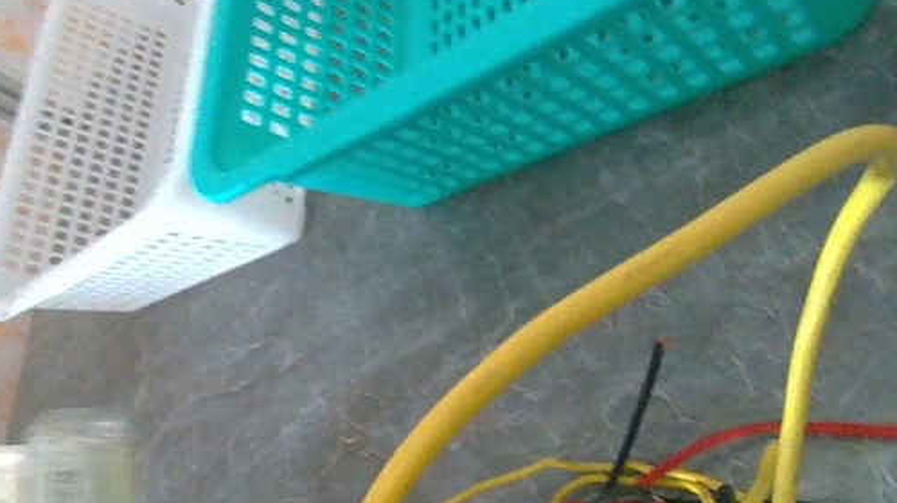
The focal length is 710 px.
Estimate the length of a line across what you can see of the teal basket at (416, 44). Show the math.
Physical size ≈ 23.4 cm
Edges: (209, 47), (817, 47)
Apparent size = 817 - 209 = 608 px
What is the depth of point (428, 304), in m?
0.323
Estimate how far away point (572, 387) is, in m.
0.260
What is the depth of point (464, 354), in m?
0.300
